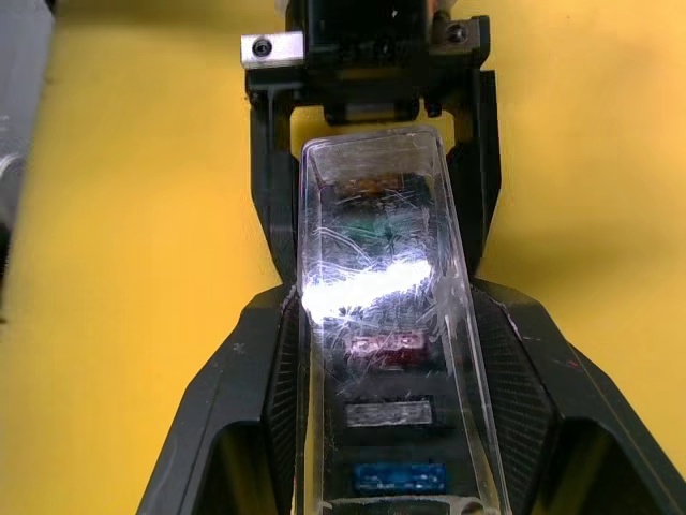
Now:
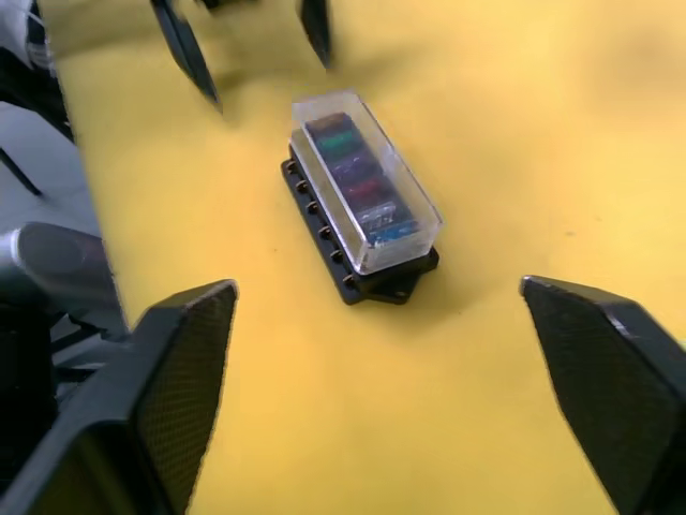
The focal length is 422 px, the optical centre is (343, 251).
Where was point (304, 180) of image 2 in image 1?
moved
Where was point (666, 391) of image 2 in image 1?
on the gripper
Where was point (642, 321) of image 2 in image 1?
on the gripper
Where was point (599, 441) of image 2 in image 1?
on the gripper
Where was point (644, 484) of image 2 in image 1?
on the gripper
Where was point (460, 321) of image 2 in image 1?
out of view
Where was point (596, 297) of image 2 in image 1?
on the gripper
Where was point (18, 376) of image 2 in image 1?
out of view
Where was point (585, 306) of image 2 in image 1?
on the gripper
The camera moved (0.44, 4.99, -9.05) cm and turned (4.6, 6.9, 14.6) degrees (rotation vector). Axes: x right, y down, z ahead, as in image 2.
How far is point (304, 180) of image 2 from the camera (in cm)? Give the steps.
Match in image 1: it moved, so can't triangulate
Depth by eye ≈ 20.9 cm
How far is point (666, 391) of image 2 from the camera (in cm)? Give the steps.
Match in image 1: it moves with the camera, so can't triangulate
Depth by eye ≈ 5.8 cm
